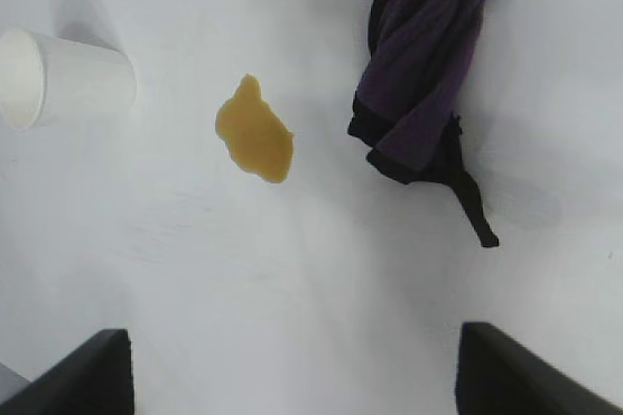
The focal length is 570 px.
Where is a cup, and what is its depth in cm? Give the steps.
Location: (62, 77)
Opposite edges: (64, 39), (64, 122)
Apparent size = 122 − 39 = 83 px
Physical size ≈ 5.7 cm
Distance = focal length × physical size ÷ apparent size = 570 × 5.7 ÷ 83 = 39.1 cm
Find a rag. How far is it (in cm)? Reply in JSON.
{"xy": [426, 66], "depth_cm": 26.3}
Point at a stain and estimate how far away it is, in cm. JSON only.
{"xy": [254, 132], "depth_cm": 36.8}
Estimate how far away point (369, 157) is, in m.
0.270
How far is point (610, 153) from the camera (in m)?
0.243
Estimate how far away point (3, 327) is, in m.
0.636
